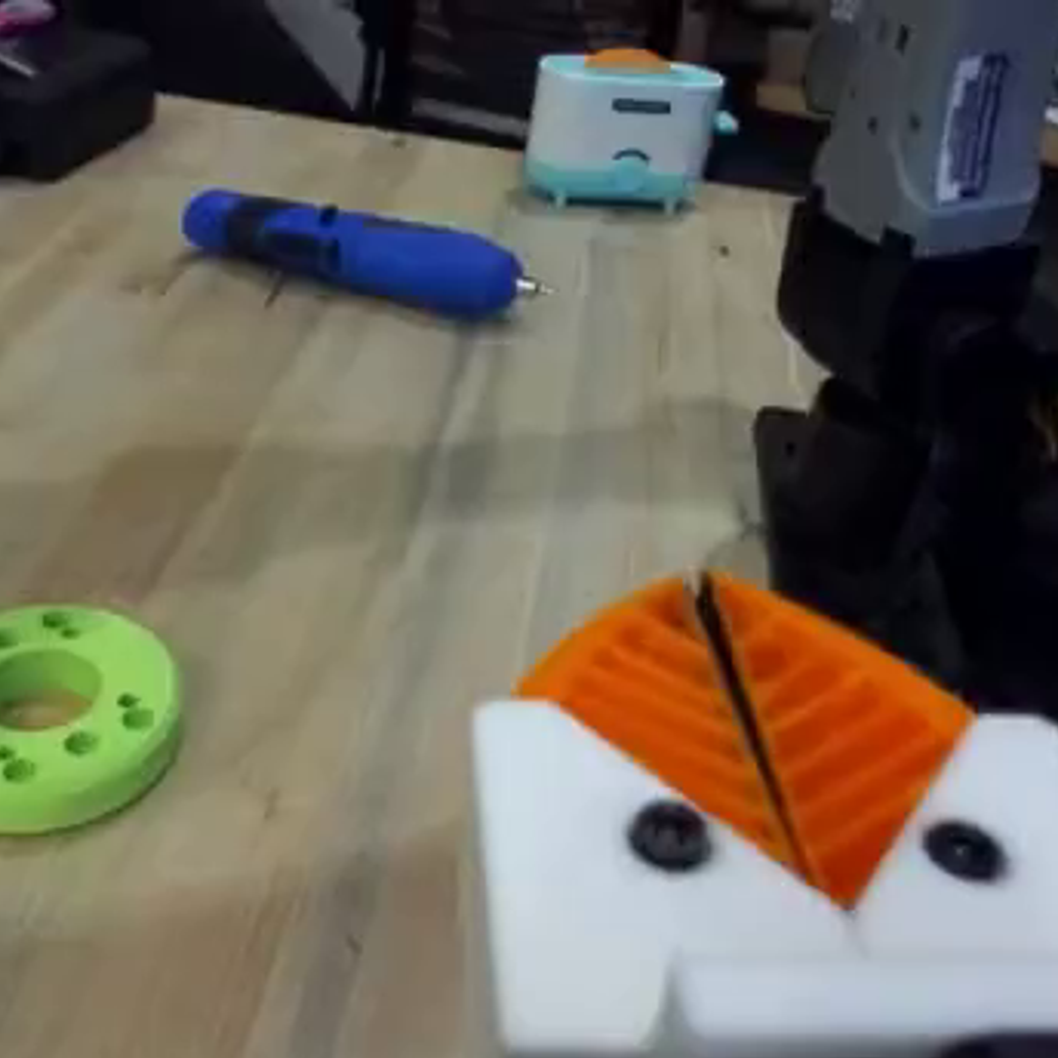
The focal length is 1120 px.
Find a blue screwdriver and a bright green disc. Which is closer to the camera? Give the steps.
Blue screwdriver: pixel (447, 272), depth ≈ 63.1 cm
Bright green disc: pixel (10, 773), depth ≈ 33.2 cm
Comparison: 33.2 < 63.1
Closer: bright green disc
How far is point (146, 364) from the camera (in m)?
0.570
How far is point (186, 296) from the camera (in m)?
0.637
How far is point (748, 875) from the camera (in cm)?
10.9
